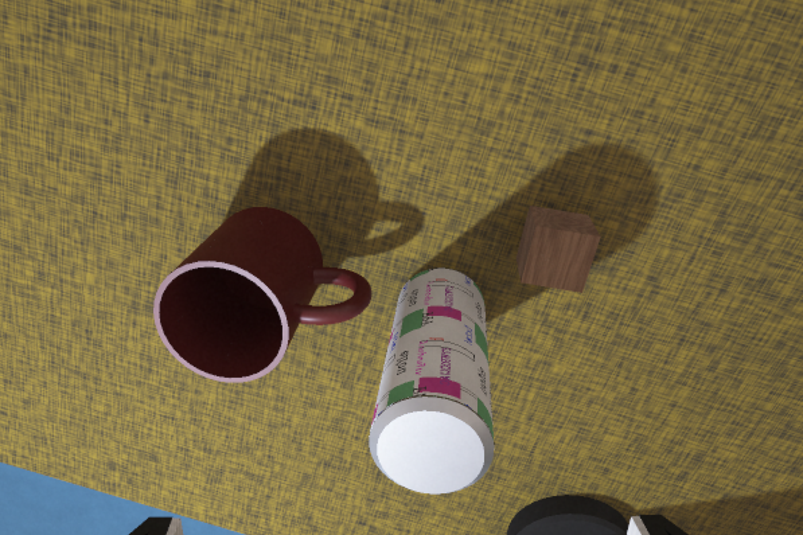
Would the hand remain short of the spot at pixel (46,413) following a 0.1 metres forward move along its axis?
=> Yes
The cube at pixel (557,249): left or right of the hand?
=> right
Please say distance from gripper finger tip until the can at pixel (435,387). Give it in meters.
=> 0.121
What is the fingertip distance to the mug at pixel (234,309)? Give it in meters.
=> 0.262
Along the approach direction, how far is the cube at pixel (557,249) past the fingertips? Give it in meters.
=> 0.191
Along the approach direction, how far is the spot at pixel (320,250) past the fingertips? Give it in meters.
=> 0.245
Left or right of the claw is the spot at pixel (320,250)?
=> left
